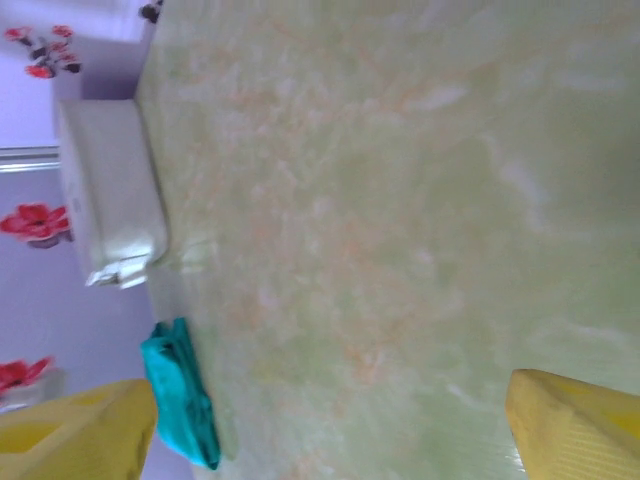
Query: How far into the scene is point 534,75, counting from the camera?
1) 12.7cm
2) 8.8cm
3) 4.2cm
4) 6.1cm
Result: 1
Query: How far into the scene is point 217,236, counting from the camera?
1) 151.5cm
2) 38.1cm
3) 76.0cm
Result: 2
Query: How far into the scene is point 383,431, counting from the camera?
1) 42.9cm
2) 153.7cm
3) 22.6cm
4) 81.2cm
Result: 3
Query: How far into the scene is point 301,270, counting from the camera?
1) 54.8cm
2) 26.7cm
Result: 2
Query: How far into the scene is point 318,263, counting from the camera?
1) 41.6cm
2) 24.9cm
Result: 2
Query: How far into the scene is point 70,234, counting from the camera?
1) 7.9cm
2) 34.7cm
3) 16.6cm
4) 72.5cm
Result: 4
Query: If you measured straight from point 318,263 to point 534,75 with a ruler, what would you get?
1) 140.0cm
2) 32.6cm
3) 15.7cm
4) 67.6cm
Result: 3
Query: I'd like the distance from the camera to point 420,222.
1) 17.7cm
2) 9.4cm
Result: 1
